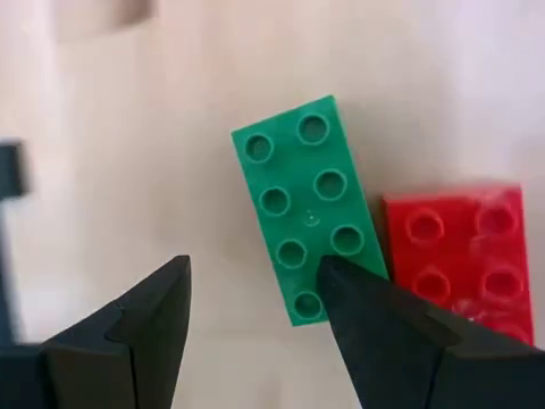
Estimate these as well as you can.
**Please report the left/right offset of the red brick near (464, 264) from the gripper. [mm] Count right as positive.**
51

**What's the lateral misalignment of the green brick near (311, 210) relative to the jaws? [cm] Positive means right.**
1.3

